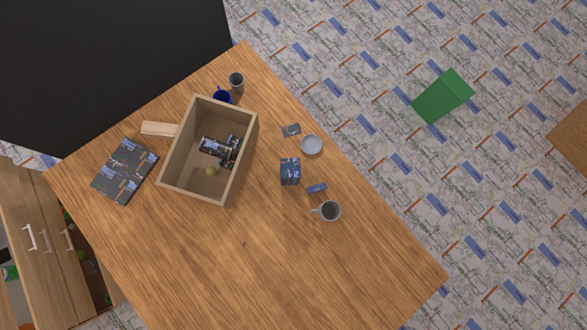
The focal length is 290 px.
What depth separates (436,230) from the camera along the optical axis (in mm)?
2004

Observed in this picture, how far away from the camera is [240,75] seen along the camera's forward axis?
1251 mm

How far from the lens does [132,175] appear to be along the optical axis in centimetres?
120.3

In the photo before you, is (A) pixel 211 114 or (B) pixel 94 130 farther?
(B) pixel 94 130

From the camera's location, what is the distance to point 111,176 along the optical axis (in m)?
1.197

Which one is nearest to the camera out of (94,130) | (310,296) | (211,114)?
(310,296)

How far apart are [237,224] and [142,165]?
464 mm

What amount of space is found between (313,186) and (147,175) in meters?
0.696

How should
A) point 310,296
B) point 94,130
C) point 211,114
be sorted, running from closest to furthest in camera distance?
point 310,296
point 211,114
point 94,130

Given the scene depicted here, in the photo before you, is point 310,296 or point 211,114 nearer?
point 310,296

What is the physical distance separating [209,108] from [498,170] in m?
2.071

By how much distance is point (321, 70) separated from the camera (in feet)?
7.241

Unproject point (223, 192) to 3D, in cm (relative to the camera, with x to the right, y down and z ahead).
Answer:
(-29.7, 11.5, 123.3)

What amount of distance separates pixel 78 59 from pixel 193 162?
559 millimetres

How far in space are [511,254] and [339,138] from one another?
1421 millimetres

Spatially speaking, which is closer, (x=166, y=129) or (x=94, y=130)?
(x=166, y=129)

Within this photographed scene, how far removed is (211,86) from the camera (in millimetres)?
1332

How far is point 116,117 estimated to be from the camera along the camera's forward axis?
4.885ft

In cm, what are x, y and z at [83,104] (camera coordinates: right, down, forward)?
(-91.6, -26.4, 127.7)

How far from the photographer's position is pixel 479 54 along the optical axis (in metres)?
2.320

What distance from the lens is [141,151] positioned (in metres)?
1.226

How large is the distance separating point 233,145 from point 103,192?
55.4 cm

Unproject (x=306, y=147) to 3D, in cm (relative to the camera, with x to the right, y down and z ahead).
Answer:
(5.7, -7.7, 129.5)
